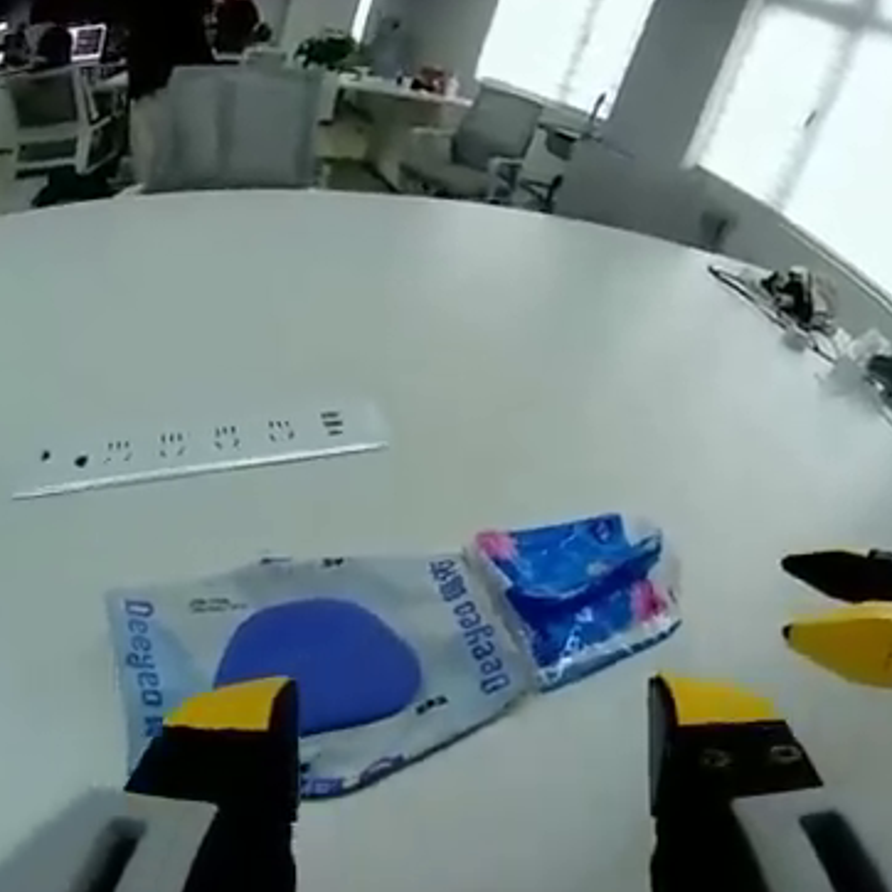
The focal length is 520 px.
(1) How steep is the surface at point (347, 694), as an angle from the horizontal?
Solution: 4 deg
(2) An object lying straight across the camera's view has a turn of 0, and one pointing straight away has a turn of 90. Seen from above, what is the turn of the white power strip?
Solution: 25 deg
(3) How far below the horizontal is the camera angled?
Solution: 42 deg
